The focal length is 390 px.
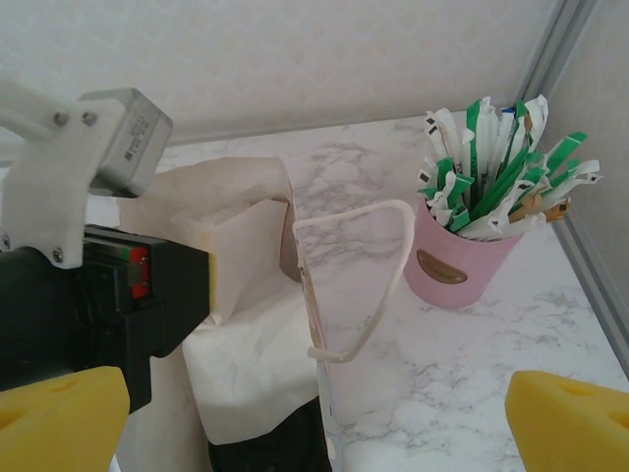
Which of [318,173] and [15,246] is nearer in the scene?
[15,246]

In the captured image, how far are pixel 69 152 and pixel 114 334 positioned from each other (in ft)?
0.24

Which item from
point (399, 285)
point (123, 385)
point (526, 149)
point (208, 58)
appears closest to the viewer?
point (123, 385)

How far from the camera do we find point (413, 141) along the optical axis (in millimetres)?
627

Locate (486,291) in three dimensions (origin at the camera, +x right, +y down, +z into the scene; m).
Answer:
(0.215, 0.066, 0.483)

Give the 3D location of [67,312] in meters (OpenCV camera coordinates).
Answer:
(-0.095, 0.028, 0.147)

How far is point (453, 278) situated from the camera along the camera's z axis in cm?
40.6

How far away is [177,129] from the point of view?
0.67 meters

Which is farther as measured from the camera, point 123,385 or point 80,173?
point 80,173

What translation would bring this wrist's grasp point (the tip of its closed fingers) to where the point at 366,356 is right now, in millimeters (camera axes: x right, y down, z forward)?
(60, 101, 360)

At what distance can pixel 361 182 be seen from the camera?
1.941 feet

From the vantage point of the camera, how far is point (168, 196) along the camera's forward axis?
0.28 meters

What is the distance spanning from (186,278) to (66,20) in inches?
20.15

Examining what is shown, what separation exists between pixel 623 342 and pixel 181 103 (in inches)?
27.33

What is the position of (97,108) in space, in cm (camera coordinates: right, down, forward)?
(-8.7, -5.3, 15.5)

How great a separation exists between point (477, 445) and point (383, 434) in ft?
0.31

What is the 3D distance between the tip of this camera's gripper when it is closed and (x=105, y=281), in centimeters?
9.8

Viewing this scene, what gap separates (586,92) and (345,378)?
511 mm

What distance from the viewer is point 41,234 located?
15.0cm

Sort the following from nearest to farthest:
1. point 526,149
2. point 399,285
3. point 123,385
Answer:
point 123,385, point 526,149, point 399,285

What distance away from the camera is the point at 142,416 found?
0.23 meters

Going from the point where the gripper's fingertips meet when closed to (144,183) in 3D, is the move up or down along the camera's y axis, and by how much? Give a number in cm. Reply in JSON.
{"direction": "up", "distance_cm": 6.1}

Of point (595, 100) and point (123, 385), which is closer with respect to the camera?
point (123, 385)

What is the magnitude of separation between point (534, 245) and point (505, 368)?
175 mm

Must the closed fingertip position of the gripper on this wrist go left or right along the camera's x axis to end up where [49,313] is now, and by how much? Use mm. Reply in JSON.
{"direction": "left", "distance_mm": 98}

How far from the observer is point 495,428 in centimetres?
40.3

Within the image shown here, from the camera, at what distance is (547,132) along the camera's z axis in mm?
636
